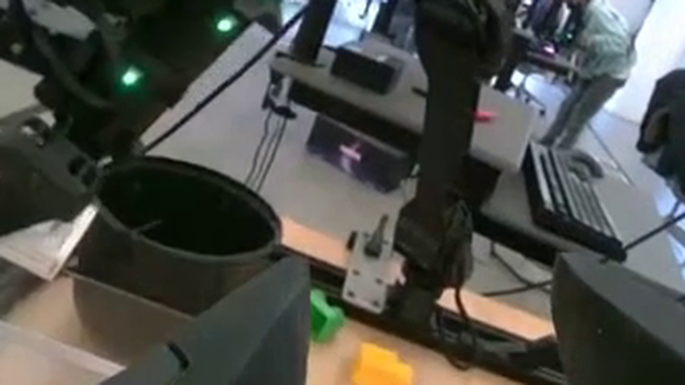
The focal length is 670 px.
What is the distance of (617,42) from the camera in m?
3.56

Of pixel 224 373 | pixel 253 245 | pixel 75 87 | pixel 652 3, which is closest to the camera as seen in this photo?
pixel 224 373

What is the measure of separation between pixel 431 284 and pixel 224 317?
709mm

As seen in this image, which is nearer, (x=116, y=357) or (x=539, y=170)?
(x=116, y=357)

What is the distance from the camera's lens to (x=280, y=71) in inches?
45.28

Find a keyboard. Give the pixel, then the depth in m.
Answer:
[578, 197], 1.185 m

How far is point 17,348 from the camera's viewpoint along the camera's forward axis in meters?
0.37

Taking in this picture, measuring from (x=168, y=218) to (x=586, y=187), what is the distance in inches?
34.15

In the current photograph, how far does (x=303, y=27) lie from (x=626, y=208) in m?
0.71

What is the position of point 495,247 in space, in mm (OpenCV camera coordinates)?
(258, 92, 1126)

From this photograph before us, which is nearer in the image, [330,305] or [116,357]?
[116,357]

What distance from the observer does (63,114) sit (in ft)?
1.24

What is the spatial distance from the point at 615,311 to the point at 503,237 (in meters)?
1.02

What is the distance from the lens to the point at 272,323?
0.268 feet

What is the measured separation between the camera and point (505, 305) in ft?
3.04

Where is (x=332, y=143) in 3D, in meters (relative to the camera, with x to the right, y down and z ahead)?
(-0.054, -0.268, 3.675)

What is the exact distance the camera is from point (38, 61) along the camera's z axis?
14.36 inches

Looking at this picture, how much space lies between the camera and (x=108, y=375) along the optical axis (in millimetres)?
369
